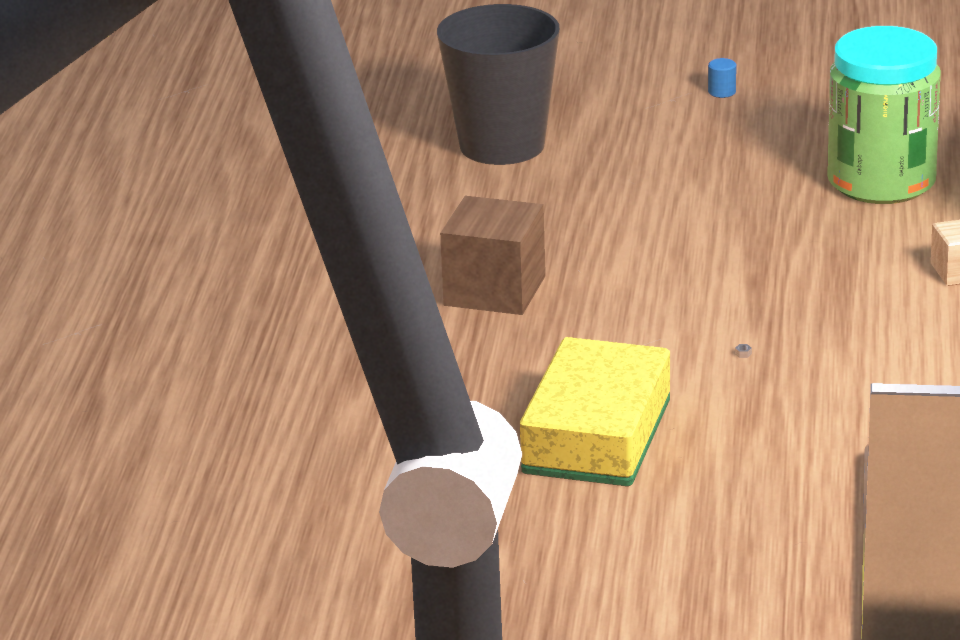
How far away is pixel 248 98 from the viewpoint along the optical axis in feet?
7.918

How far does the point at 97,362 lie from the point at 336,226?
24.23 inches

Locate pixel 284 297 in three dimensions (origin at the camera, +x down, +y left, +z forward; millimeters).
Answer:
(-15, 135, 2134)

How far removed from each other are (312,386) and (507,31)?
413mm

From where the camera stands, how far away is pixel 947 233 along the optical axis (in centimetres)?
211.1

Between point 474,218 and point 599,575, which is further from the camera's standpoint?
point 474,218

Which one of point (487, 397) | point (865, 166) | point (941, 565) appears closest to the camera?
point (941, 565)

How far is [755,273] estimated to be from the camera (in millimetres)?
2140

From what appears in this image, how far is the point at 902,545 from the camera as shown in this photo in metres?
1.663

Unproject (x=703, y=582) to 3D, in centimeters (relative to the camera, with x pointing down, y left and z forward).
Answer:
(15.4, -13.1, 181.7)

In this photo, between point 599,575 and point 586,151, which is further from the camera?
point 586,151

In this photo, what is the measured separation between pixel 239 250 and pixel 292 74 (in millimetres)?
755

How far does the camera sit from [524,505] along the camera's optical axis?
1895 millimetres

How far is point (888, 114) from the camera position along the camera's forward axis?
85.86 inches

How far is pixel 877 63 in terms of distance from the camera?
2.172m

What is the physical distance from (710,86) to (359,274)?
3.065ft

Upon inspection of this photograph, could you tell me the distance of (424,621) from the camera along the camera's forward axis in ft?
5.229
